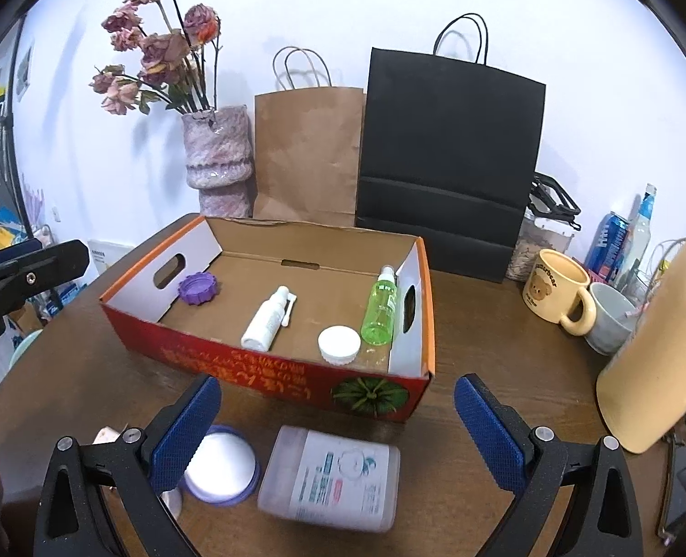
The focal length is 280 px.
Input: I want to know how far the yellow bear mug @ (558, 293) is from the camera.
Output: 0.307 m
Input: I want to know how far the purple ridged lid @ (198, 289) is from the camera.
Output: 0.319 m
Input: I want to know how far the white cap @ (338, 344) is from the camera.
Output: 0.267 m
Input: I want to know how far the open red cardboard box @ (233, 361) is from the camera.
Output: 0.202 m
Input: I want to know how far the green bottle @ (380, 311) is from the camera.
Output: 0.296 m
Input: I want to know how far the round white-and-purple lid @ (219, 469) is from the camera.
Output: 0.164 m
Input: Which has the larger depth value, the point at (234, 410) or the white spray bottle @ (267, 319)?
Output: The white spray bottle @ (267, 319)
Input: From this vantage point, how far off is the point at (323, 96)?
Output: 0.381 m
